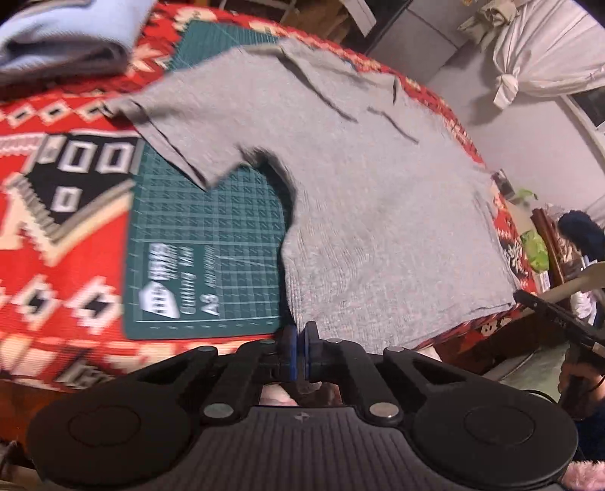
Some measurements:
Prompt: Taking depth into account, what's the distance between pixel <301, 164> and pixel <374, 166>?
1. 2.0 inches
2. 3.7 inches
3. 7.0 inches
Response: 2

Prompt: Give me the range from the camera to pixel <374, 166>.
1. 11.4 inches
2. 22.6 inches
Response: 1

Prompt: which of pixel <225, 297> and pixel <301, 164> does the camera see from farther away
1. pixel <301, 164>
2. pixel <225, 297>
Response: 1

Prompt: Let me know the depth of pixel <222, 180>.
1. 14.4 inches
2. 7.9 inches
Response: 2

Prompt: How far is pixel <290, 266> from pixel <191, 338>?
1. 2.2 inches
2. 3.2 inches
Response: 2

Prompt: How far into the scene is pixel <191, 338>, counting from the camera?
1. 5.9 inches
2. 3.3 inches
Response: 1

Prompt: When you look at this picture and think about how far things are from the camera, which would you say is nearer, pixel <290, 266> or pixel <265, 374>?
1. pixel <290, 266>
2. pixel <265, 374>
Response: 2

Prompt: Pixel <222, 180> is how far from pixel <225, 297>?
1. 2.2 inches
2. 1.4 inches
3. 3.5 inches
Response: 3

